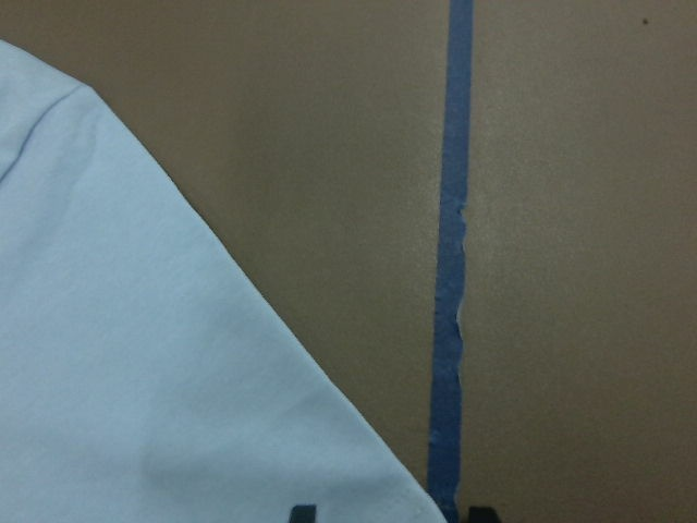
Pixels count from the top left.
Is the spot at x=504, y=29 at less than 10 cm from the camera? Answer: No
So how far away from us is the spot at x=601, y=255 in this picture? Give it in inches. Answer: 7.0 in
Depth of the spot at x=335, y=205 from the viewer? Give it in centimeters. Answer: 19.6 cm
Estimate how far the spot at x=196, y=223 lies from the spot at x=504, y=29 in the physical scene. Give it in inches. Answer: 6.1 in
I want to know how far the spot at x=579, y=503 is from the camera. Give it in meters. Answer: 0.152 m
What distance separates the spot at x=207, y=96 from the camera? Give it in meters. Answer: 0.220 m
